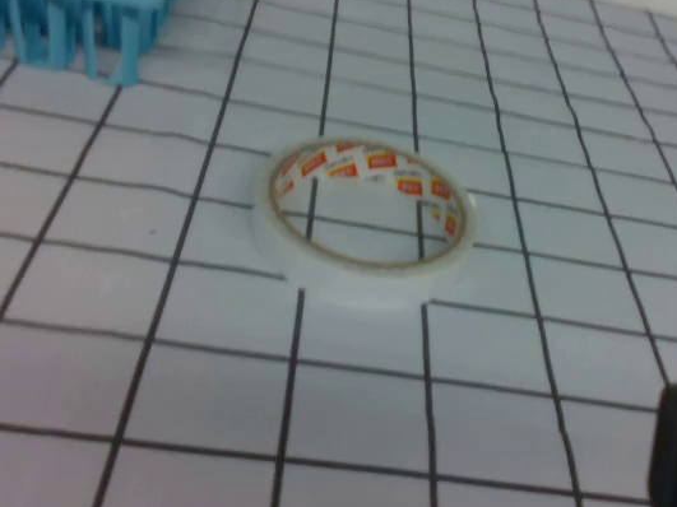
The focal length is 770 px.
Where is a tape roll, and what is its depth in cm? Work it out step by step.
Position in the image: (341, 279)
Edges: (256, 204), (471, 243)
Size in the image = sqrt((471 - 256)**2 + (243 - 204)**2) = 219 px
Real size ~ 8.7 cm
Distance from the camera = focal length * real size / size in the image = 770 * 8.7 / 219 = 30.6 cm
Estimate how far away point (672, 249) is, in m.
0.375
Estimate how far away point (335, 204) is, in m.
0.335
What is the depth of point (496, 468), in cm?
25.2
